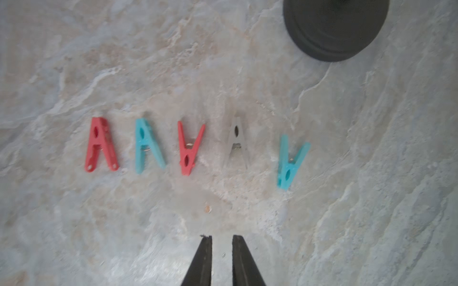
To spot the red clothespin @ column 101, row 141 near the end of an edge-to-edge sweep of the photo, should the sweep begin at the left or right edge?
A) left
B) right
B
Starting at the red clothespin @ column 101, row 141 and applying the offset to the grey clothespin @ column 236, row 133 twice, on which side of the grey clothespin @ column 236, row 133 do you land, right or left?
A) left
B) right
B
